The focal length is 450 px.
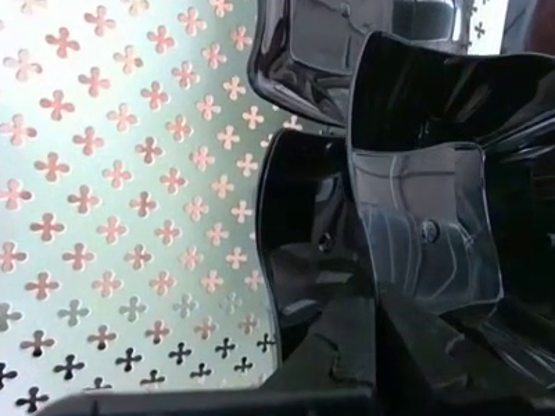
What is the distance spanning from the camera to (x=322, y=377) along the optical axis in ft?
0.201

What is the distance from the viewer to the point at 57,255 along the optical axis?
125mm

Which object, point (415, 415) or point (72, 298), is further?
point (72, 298)

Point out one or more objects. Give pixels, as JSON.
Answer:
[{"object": "square black plate", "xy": [486, 230]}]

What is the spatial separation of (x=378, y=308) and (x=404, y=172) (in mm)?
74

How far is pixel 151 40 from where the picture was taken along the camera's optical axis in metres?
0.130

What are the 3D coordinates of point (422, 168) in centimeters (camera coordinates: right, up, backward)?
(5.0, 1.4, -15.0)

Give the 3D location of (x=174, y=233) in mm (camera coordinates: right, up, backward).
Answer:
(-30, -8, -141)

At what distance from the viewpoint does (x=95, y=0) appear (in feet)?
0.397

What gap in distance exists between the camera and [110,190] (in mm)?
129

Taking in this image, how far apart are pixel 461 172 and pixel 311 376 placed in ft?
0.379

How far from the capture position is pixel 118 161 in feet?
0.424

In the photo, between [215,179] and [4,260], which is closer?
[4,260]

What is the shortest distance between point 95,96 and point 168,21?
0.096ft

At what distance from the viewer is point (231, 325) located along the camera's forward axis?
155 millimetres

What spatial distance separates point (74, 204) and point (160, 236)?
0.97 inches

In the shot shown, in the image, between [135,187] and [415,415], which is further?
[135,187]

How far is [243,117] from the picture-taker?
0.147m
